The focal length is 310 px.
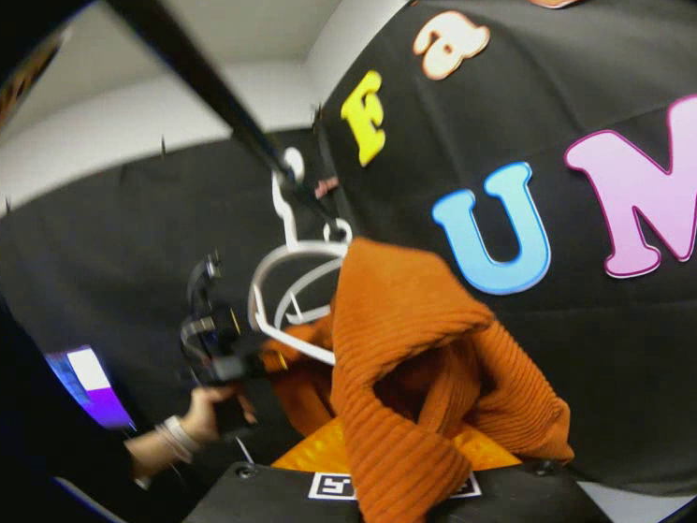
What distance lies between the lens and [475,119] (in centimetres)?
55.8

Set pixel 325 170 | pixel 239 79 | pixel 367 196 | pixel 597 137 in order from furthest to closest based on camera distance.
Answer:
pixel 239 79
pixel 325 170
pixel 367 196
pixel 597 137

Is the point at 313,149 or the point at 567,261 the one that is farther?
the point at 313,149

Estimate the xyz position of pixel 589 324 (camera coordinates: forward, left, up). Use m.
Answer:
(0.426, -0.458, -0.141)

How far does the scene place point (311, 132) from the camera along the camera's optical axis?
1.269 meters

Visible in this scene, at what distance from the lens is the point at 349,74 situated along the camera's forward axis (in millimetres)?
914

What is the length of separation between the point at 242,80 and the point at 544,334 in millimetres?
2368

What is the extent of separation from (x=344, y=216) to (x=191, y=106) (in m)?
1.520

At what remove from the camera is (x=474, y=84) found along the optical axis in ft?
1.714

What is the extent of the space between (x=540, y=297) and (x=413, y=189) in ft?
1.580

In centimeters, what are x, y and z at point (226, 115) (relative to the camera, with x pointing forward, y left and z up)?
(13.1, 6.7, 8.5)

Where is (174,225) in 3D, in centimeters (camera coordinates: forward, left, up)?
(113.2, 76.1, 17.4)

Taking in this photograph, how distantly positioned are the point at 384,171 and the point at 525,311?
2.075ft

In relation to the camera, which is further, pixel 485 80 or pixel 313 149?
pixel 313 149

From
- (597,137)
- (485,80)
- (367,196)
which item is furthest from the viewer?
(367,196)

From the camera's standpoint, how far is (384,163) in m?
0.898

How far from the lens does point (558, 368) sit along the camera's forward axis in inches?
19.84

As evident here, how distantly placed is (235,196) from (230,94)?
1132mm

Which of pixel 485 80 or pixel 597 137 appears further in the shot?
pixel 485 80

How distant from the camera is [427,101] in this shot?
663 millimetres

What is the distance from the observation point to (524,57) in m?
0.386

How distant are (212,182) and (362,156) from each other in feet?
2.221

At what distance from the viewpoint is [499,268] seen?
60.8 centimetres
